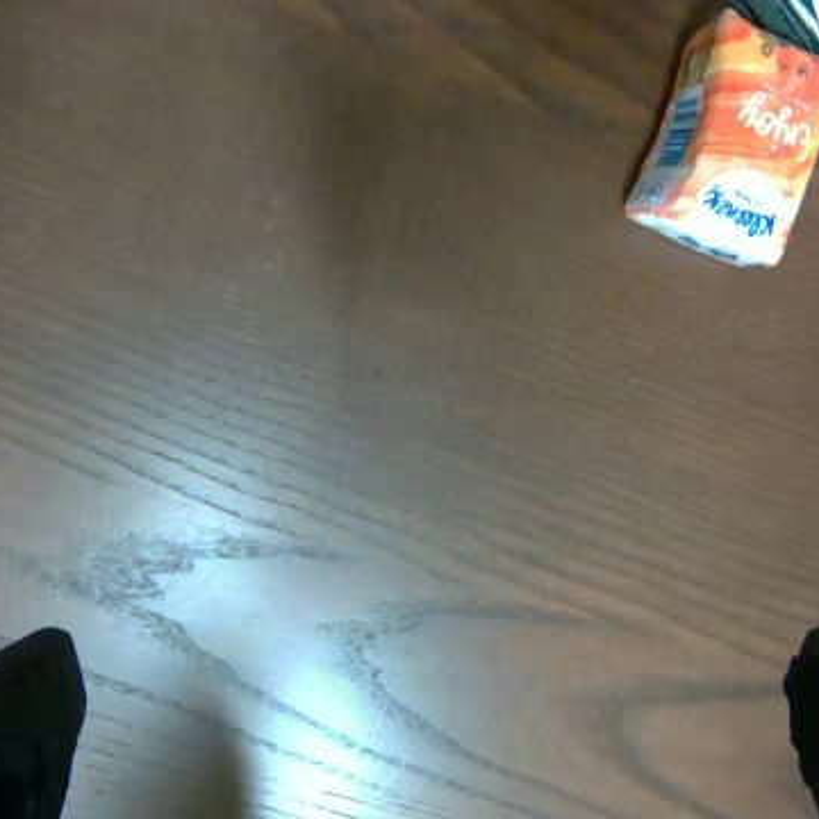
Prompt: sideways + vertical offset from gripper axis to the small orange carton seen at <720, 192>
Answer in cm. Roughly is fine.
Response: right 10 and up 3

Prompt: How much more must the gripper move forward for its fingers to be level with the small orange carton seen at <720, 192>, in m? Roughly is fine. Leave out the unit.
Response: 0.19

